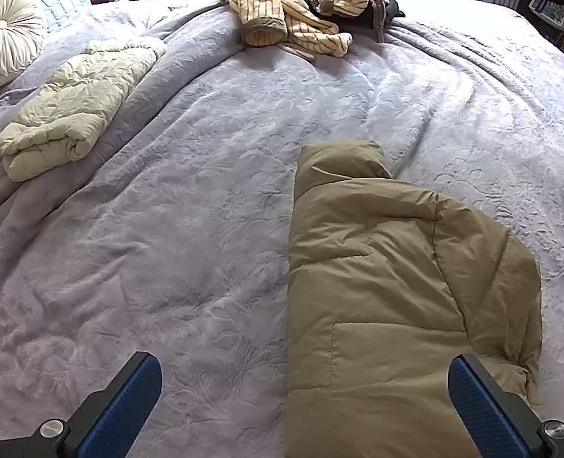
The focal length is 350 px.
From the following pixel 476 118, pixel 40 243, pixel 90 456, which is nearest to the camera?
pixel 90 456

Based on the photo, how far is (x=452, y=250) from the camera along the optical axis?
32.3 centimetres

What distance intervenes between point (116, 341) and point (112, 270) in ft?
0.38

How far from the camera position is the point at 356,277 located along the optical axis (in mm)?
322

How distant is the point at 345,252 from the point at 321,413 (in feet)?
0.52

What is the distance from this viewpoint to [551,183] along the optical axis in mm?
529

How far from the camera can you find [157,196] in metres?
0.56

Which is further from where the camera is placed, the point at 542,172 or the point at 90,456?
the point at 542,172

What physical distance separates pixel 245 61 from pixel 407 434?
0.83 m

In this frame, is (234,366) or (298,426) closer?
(298,426)

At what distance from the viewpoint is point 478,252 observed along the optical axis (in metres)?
0.31

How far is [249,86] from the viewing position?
726 mm

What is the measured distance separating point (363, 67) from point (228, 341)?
670 mm

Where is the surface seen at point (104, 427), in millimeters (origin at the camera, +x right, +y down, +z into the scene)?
(-48, 51, 73)

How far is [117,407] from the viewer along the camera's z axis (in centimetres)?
8.1

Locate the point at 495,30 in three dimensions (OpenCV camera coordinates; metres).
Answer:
(0.741, -0.736, 0.934)

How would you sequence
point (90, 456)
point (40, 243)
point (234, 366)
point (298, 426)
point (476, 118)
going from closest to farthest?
point (90, 456)
point (298, 426)
point (234, 366)
point (40, 243)
point (476, 118)

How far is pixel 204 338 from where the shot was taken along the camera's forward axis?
412 millimetres

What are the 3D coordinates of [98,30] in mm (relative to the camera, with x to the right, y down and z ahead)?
(-641, -700, 949)

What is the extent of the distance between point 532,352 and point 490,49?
3.109 ft

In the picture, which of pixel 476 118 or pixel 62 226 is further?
pixel 476 118

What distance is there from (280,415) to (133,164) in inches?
19.36

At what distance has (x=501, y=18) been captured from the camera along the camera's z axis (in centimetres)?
100.2
